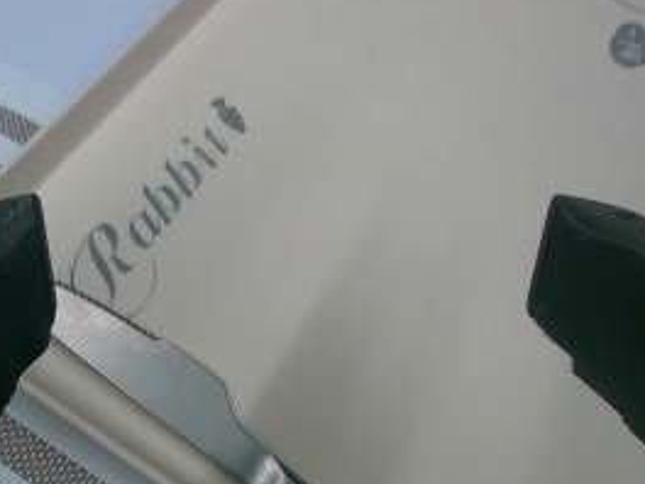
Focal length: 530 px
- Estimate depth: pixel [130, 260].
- 18.0 centimetres.
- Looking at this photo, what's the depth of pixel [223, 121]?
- 21.5 centimetres.
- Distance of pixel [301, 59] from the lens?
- 23.8 centimetres.
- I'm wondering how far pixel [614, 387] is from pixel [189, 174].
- 15.7 centimetres.
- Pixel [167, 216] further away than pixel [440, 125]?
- Nope.
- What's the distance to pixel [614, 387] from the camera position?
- 8.3 centimetres.
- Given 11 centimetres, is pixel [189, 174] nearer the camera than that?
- Nope.
